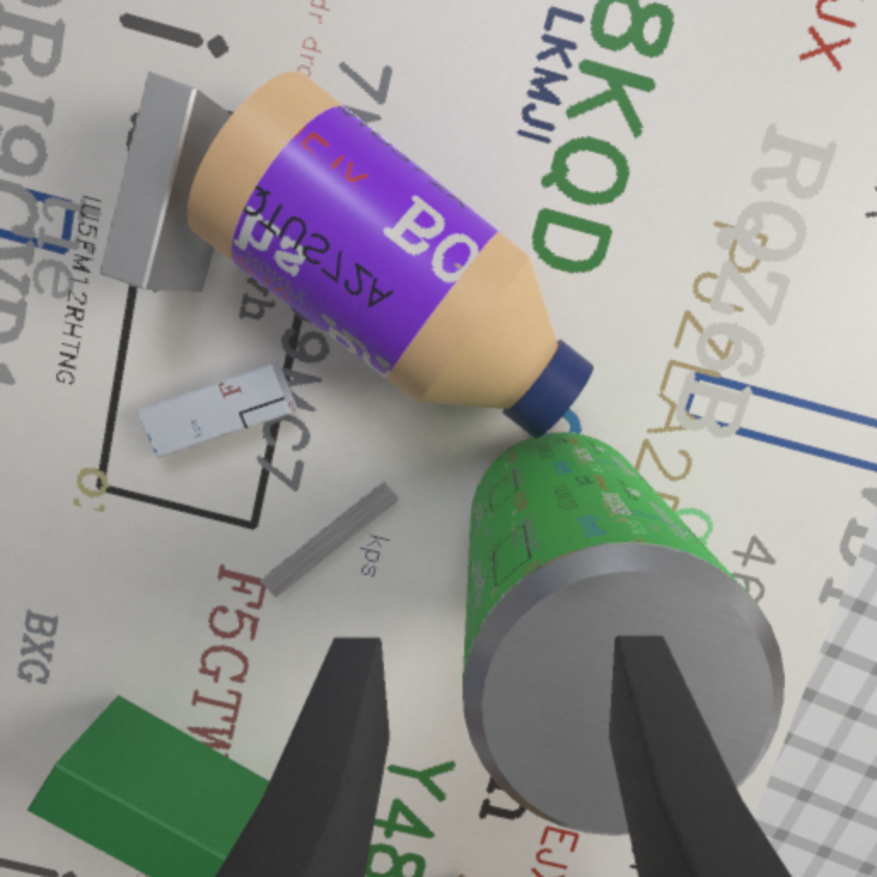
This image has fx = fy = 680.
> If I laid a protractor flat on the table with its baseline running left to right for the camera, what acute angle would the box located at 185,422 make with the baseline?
19 degrees.
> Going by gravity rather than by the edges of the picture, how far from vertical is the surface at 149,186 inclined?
90 degrees.
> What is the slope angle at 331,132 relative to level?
44 degrees.
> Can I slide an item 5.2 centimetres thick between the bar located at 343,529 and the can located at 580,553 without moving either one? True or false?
False.
